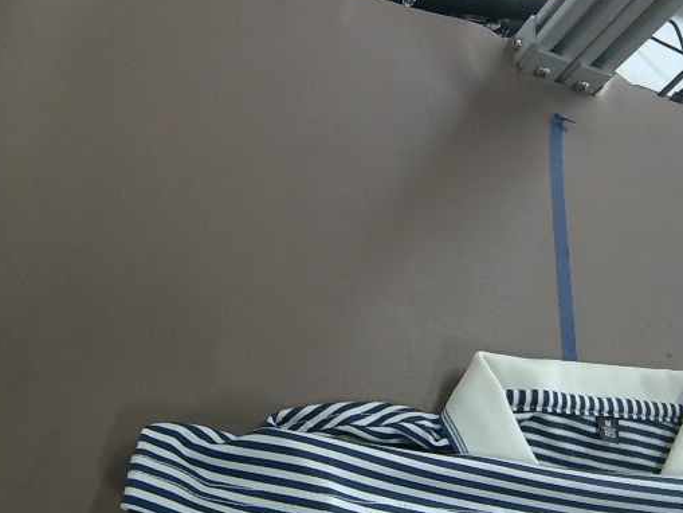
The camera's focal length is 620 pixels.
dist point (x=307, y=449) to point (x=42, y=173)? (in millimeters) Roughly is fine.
184 mm
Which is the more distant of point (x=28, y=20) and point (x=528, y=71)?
point (x=528, y=71)
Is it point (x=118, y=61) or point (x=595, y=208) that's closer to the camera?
point (x=118, y=61)
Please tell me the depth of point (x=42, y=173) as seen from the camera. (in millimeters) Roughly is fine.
303 mm
